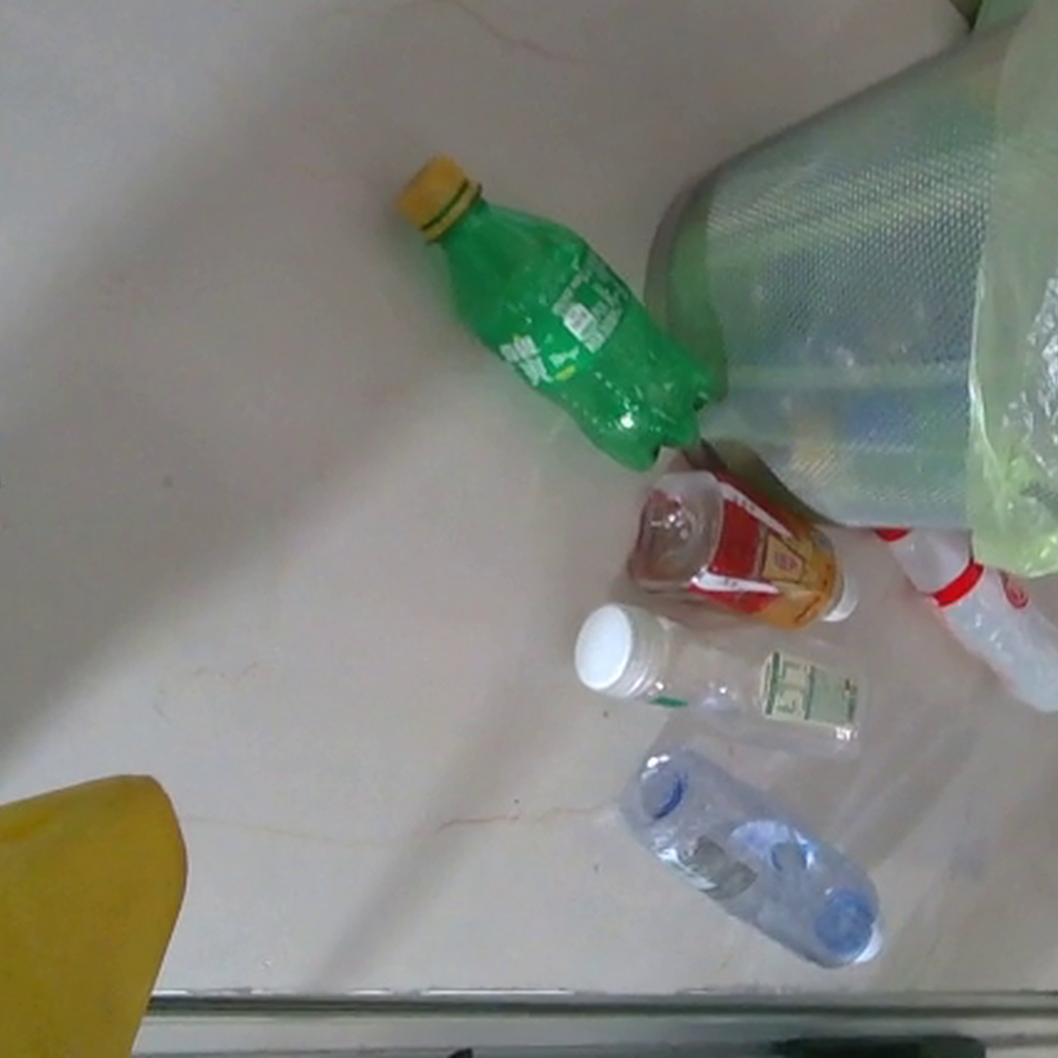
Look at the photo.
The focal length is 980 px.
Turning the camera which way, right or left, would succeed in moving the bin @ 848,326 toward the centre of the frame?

right

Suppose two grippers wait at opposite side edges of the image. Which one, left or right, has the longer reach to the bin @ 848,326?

left

